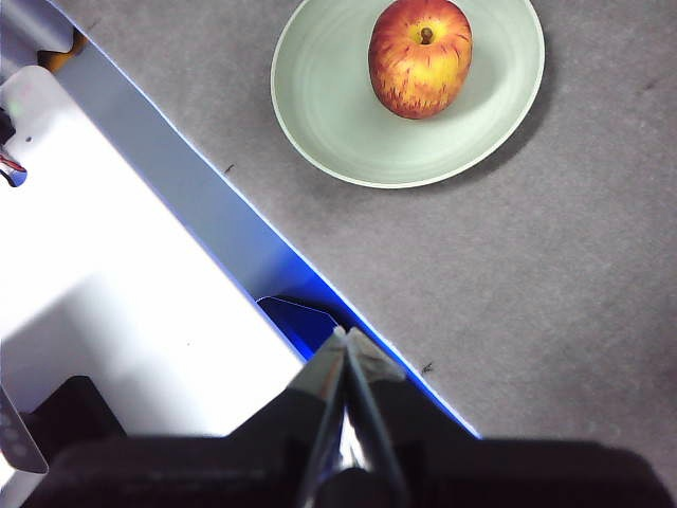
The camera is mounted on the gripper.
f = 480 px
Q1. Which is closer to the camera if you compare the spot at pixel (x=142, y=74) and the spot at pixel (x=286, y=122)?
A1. It looks like the spot at pixel (x=286, y=122) is nearer.

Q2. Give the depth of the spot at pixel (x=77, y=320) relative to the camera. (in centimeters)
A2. 39.2 cm, roughly.

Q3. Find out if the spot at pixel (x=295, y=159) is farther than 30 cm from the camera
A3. Yes.

